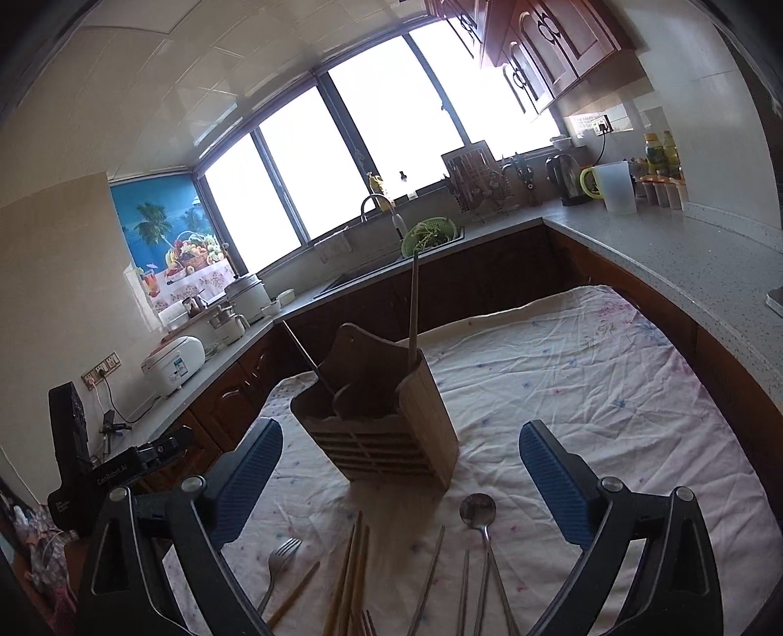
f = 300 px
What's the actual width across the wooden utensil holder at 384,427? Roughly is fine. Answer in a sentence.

Edge to edge, the wooden utensil holder at 384,427 spans 18 cm.

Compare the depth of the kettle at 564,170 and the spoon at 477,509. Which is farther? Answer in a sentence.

Of the kettle at 564,170 and the spoon at 477,509, the one farther from the camera is the kettle.

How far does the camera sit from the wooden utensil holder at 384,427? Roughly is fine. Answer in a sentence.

From where the picture was taken, the wooden utensil holder at 384,427 is about 27 cm away.

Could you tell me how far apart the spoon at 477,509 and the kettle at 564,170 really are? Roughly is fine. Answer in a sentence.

A string stretched from the spoon at 477,509 to the kettle at 564,170 would measure 129 cm.

